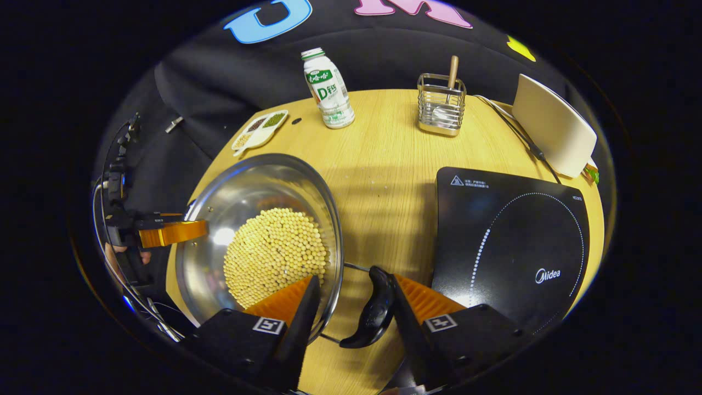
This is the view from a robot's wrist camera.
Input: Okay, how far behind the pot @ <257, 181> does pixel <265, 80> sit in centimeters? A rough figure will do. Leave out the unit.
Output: 22
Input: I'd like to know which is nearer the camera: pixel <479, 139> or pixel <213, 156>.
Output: pixel <479, 139>
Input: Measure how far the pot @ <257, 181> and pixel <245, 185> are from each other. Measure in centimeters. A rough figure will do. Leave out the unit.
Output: 2
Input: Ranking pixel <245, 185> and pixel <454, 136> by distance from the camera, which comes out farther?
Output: pixel <454, 136>
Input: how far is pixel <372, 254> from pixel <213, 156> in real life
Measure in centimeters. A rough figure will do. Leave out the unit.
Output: 90
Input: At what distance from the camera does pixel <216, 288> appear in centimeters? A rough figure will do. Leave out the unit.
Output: 17
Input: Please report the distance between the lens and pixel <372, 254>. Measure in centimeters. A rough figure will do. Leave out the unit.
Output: 19
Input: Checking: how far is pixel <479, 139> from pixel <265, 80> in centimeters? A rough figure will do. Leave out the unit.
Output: 69
